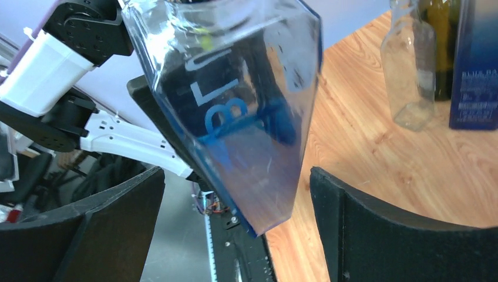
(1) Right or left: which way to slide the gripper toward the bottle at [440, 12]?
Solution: right
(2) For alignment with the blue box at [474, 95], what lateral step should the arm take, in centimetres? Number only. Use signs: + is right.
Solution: +32.1
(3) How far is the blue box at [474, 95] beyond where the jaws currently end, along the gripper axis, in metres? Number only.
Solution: 0.190
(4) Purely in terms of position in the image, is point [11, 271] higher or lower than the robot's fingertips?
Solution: Lower
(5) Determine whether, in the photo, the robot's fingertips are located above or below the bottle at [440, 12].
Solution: Below
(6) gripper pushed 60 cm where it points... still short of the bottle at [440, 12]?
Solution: No
